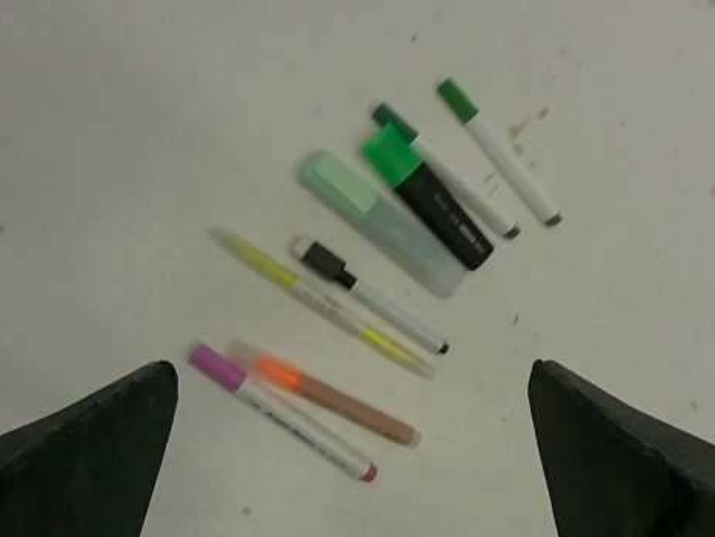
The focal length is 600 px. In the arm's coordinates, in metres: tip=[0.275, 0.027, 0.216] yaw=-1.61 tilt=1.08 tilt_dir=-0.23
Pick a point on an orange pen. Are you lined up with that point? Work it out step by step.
Orange pen: at (268, 366)
Where the gripper would land, going straight down: (254, 387)
Offset right in the picture ≈ 0.007 m
Offset up in the picture ≈ 0.011 m
Picture right, in the arm's axes = (cos(yaw), sin(yaw)) = (cos(-1.61), sin(-1.61)) = (-0.039, -0.999)
Picture up, in the arm's axes = (-sin(yaw), cos(yaw)) = (0.999, -0.039)
Move = offset right · picture right + offset up · picture up = 0.007 · (-0.039, -0.999) + 0.011 · (0.999, -0.039) = (0.011, -0.007) m
New position = tip + move = (0.275, 0.027) + (0.011, -0.007) = (0.286, 0.020) m
Length of the move = √(0.011² + (-0.007)²) = 0.013 m
Lined up (within 0.02 m)? 0.013 < 0.02, so yes
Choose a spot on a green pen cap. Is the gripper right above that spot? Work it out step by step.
Green pen cap: at (449, 90)
Where the gripper would land, going straight down: (254, 387)
Offset right in the picture ≈ 0.116 m
Offset up in the picture ≈ 0.193 m
Picture right, in the arm's axes = (cos(yaw), sin(yaw)) = (cos(-1.61), sin(-1.61)) = (-0.039, -0.999)
Picture up, in the arm's axes = (-sin(yaw), cos(yaw)) = (0.999, -0.039)
Move = offset right · picture right + offset up · picture up = 0.116 · (-0.039, -0.999) + 0.193 · (0.999, -0.039) = (0.188, -0.123) m
New position = tip + move = (0.275, 0.027) + (0.188, -0.123) = (0.463, -0.096) m
Length of the move = √(0.188² + (-0.123)²) = 0.225 m
Lined up (within 0.02 m)? 0.225 ≥ 0.02, so no
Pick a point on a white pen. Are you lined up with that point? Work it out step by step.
White pen: at (312, 254)
Where the gripper would land, going straight down: (254, 387)
Offset right in the picture ≈ 0.028 m
Offset up in the picture ≈ 0.074 m
Picture right, in the arm's axes = (cos(yaw), sin(yaw)) = (cos(-1.61), sin(-1.61)) = (-0.039, -0.999)
Picture up, in the arm's axes = (-sin(yaw), cos(yaw)) = (0.999, -0.039)
Move = offset right · picture right + offset up · picture up = 0.028 · (-0.039, -0.999) + 0.074 · (0.999, -0.039) = (0.073, -0.031) m
New position = tip + move = (0.275, 0.027) + (0.073, -0.031) = (0.348, -0.004) m
Length of the move = √(0.073² + (-0.031)²) = 0.079 m
Lined up (within 0.02 m)? 0.079 ≥ 0.02, so no
